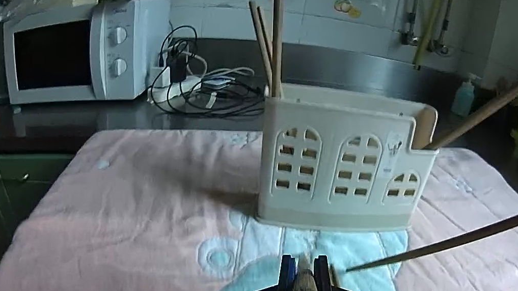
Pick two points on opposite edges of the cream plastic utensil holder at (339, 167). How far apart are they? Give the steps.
Physical span ~ 15.6 cm
Edge pixels: (341, 229), (355, 92)
Apparent span = sqrt((355 - 341)**2 + (229 - 92)**2) = 138 px
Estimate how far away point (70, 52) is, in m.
0.540
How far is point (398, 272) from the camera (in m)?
0.311
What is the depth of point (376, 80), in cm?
108.5
